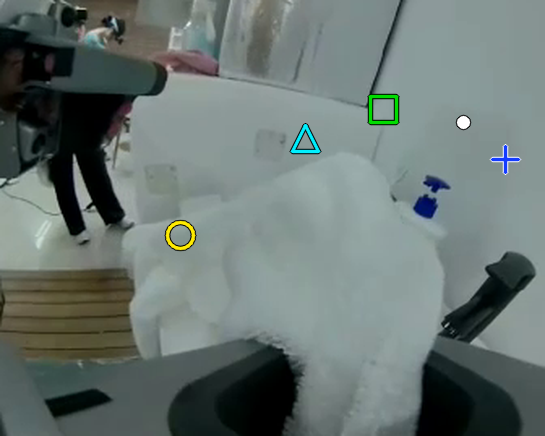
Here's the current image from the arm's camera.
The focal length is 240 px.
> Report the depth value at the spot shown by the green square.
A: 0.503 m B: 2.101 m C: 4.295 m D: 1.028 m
A: 0.503 m
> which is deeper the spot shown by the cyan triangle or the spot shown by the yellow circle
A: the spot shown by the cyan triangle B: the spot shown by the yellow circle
A: the spot shown by the cyan triangle
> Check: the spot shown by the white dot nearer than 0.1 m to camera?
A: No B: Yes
A: No
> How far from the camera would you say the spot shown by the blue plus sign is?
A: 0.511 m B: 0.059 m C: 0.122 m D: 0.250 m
D: 0.250 m
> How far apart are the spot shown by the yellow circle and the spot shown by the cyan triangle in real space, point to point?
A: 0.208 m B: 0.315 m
B: 0.315 m
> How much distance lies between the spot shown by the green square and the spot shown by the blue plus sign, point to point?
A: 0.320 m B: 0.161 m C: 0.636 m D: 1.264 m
A: 0.320 m
